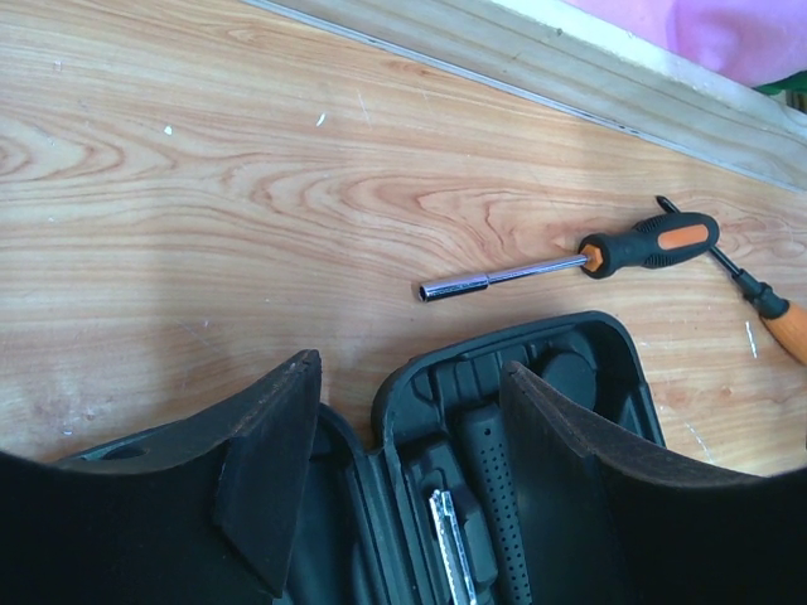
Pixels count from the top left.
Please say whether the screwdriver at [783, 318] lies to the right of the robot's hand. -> Yes.
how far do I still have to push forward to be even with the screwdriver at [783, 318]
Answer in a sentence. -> For the fingertips to be even with the screwdriver at [783, 318], the arm must advance 5.2 inches.
